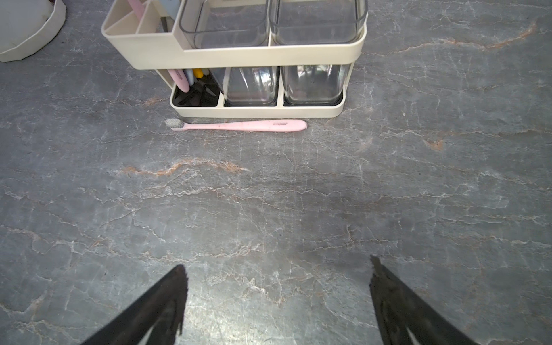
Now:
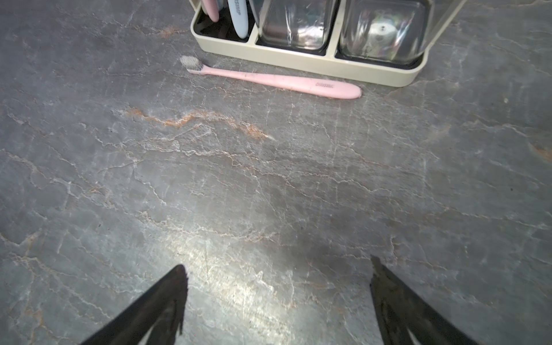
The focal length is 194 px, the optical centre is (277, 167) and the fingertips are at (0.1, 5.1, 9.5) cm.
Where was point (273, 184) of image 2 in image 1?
[252, 205]
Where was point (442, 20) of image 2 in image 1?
[348, 70]
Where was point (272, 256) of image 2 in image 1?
[260, 263]
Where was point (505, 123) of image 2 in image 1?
[406, 129]
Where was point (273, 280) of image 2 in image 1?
[264, 283]
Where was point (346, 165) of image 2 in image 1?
[305, 179]
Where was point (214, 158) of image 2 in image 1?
[202, 194]
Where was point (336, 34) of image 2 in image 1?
[281, 90]
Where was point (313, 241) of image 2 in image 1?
[290, 243]
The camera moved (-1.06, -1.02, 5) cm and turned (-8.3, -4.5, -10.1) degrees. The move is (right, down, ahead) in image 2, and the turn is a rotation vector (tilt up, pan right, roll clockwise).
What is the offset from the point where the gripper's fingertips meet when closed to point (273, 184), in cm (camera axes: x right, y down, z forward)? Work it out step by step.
In image 1: (252, 205)
Lens distortion: small, but non-square pixels can throw off triangulation
Depth by eye ≈ 17.8 cm
Right of the camera ≈ -0.4 cm
Down from the camera ≈ 1.4 cm
Offset = (right, down, depth) - fingertips = (-0.4, 1.4, 17.8) - (0.1, 5.1, 9.5) = (-0.5, -3.7, 8.3) cm
Is that point where the fingertips would close? no
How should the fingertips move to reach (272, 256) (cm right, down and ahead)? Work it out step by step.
In image 1: (260, 263)
Lens distortion: small
Corrected for the turn = (260, 263) rotated by (8.3, 4.5, 10.1) degrees = (263, 227)
Disparity in y = 227 - 256 = -29 px
Pixels from centre = 227 - 167 = 60 px
Depth = (focal length * move down - pixels from centre * move ahead) / disparity = (194 * (-1.02) - 60 * 5) / (-29) = (-197.88 - 300) / (-29) = -497.88 / (-29) = 17.2 cm
Right of the camera ≈ -0.4 cm
Down from the camera ≈ 7.4 cm
Offset = (right, down, depth) - fingertips = (-0.4, 7.4, 17.2) - (0.1, 5.1, 9.5) = (-0.5, 2.3, 7.7) cm
Is that point where the fingertips would close? no
